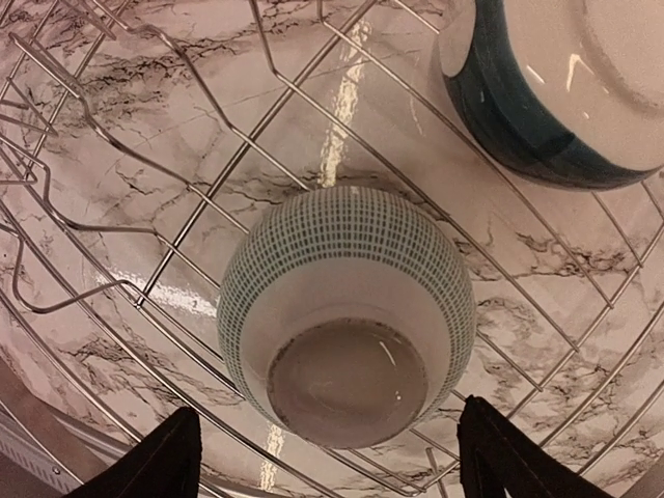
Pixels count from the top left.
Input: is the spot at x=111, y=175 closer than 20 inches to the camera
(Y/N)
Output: Y
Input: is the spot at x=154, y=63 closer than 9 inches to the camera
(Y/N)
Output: Y
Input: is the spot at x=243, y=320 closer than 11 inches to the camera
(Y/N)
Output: Y
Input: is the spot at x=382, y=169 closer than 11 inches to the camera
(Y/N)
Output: Y
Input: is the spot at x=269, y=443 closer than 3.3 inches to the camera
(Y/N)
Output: N
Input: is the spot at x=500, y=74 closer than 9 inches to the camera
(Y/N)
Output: Y
